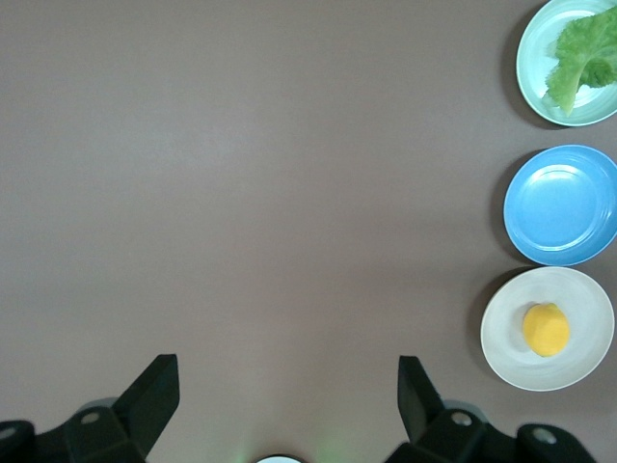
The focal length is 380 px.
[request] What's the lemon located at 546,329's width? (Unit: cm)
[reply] ~7.2 centimetres
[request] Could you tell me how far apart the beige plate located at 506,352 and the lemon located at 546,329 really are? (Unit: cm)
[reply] ~8.5 centimetres
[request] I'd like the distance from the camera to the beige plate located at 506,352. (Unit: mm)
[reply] ~651 millimetres
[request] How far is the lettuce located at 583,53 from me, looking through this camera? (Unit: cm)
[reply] ~56.6 centimetres
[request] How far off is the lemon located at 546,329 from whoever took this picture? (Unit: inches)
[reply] ~23.5 inches
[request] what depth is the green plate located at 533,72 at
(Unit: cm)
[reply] ~57.9 centimetres
